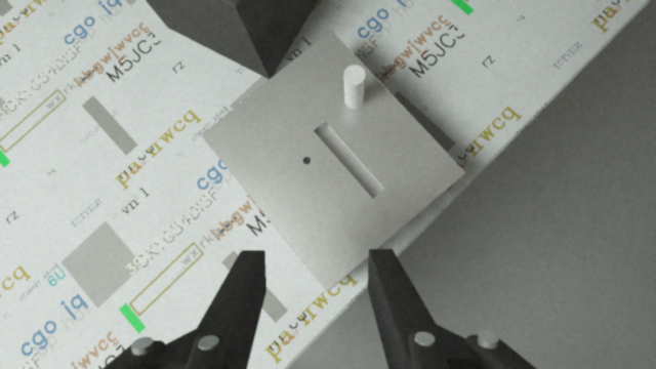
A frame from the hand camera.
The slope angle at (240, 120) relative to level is 0°.
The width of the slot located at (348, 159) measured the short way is 0.4 inches.
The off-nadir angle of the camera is 10°.
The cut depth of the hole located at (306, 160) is 0.3 inches.
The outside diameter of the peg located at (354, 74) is 0.4 inches.
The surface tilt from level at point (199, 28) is 90°.
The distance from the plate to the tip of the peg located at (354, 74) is 1.3 inches.
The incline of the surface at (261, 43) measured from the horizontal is 90°.
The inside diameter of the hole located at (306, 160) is 0.2 inches.
